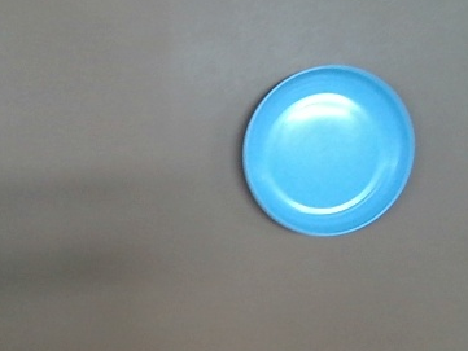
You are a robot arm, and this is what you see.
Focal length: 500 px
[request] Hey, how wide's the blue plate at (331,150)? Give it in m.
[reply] 0.199 m
